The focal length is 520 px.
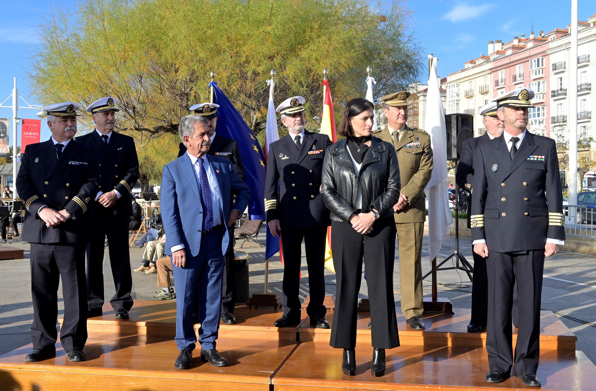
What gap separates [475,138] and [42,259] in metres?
4.52

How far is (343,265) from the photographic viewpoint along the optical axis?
13.1 feet

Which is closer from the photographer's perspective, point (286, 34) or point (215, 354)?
point (215, 354)

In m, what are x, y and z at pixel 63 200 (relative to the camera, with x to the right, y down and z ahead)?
(-2.02, 0.04, 4.43)

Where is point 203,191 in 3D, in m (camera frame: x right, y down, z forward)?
(-0.77, -0.03, 4.19)

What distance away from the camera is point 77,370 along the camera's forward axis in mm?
4039

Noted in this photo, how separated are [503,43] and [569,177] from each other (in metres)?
61.7

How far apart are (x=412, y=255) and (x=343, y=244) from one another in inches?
49.4

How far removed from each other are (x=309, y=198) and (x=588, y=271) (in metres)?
8.36

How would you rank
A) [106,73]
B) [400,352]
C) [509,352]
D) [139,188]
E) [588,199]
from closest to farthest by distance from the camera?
[509,352], [400,352], [106,73], [588,199], [139,188]

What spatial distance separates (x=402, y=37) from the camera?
1528cm

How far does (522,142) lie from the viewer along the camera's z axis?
3900 mm

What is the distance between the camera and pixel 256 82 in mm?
13344

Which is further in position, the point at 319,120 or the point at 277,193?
the point at 319,120

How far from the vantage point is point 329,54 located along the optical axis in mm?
12930

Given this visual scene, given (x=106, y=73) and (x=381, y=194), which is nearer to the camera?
(x=381, y=194)

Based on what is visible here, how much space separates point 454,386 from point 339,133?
6.84ft

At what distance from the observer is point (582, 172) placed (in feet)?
116

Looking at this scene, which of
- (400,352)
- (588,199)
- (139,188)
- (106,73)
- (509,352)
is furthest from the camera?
(139,188)

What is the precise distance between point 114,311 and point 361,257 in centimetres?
312

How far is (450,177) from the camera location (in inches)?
2259

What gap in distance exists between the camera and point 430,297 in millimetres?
6531

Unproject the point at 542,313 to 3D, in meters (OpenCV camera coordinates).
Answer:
(2.63, 1.26, 5.54)
